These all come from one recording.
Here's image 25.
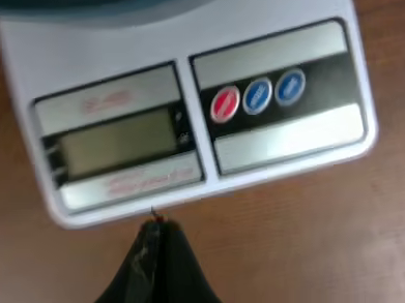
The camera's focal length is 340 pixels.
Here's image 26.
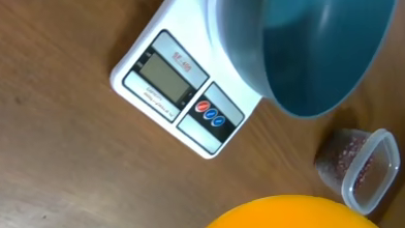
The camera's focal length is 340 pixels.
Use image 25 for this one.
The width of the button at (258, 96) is 12 millimeters.
